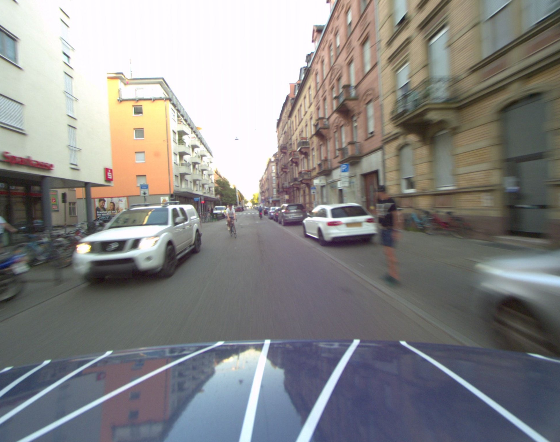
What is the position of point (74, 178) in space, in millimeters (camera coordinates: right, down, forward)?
(-11004, -2249, 13448)

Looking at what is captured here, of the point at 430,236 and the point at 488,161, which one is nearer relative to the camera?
the point at 488,161

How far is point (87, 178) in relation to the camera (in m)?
14.6

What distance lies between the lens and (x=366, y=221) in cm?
853

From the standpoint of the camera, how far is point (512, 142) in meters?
7.46

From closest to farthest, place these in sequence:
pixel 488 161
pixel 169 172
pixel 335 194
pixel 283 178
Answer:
pixel 488 161
pixel 335 194
pixel 169 172
pixel 283 178

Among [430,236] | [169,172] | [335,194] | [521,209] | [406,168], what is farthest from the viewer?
[169,172]

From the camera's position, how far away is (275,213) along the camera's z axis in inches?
998

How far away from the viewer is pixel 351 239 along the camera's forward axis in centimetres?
827

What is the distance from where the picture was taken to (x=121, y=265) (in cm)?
507

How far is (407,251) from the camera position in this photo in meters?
7.96

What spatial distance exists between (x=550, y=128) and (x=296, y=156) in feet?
108

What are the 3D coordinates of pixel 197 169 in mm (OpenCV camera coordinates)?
(-14317, -8888, 44175)

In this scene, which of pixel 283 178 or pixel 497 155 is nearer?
pixel 497 155

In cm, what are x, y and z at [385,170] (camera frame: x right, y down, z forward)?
(530, -256, 1352)

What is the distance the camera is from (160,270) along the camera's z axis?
5517mm

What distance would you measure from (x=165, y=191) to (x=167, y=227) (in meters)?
26.2

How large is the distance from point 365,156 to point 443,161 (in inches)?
238

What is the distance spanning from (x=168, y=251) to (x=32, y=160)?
9829 millimetres

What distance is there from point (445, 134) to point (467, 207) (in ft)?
9.20

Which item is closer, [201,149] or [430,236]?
[430,236]

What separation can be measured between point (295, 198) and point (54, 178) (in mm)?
34268

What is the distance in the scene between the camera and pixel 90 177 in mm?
14798
